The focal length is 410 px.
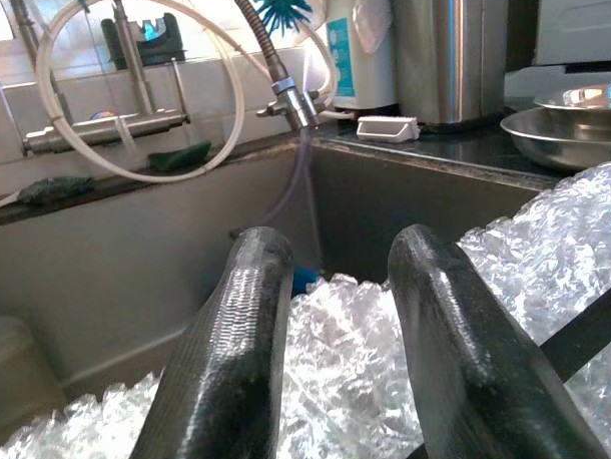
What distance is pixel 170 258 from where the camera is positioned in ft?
1.747

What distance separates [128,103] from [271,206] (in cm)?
23.3

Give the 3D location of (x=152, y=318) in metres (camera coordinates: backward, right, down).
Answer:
(-0.539, -0.205, 0.119)

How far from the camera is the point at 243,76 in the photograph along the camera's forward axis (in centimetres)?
57.8

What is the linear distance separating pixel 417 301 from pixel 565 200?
0.514ft

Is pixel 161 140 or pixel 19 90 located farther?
pixel 161 140

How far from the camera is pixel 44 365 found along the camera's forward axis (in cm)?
45.2

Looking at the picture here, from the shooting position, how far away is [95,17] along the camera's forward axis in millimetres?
479

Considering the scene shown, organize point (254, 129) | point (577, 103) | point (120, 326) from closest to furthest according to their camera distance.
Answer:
point (577, 103) < point (120, 326) < point (254, 129)

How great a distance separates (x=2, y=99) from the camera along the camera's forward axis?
44.5cm

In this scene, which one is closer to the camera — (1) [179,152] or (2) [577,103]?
(2) [577,103]

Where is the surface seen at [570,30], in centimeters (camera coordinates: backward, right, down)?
(-58.8, 39.9, -30.0)

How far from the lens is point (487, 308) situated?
6.5 centimetres

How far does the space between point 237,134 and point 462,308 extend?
20.69 inches

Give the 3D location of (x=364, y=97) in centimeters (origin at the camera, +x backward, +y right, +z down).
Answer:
(-54.1, 7.9, -17.9)

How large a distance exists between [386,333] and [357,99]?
0.476 meters

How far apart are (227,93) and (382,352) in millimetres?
523

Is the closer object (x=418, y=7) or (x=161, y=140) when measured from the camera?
(x=418, y=7)

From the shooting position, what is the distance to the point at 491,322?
62mm

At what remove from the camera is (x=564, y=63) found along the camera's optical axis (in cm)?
60.8

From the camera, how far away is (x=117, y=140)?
0.480 m

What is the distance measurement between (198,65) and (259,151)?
0.142 meters

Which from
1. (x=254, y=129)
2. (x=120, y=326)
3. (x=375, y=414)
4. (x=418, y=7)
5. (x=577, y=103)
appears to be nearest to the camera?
(x=375, y=414)
